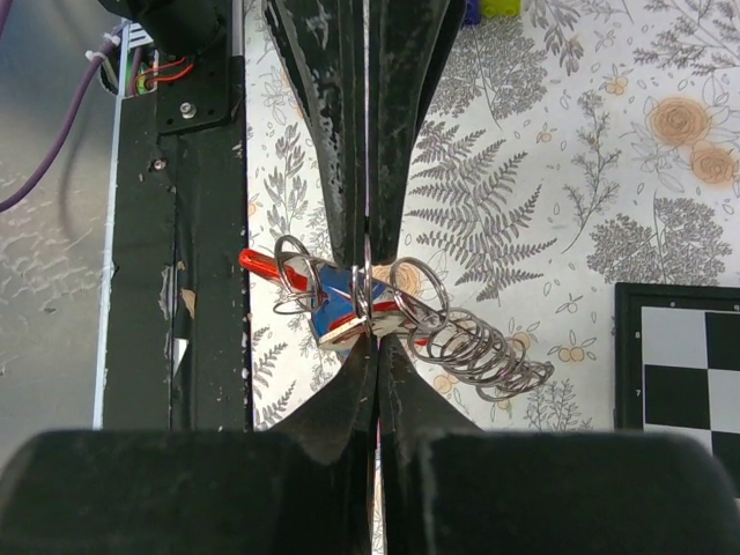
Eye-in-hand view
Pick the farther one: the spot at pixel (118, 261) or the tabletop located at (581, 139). The spot at pixel (118, 261)
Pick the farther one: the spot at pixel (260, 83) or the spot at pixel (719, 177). The spot at pixel (260, 83)
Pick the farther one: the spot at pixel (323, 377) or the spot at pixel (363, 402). The spot at pixel (323, 377)
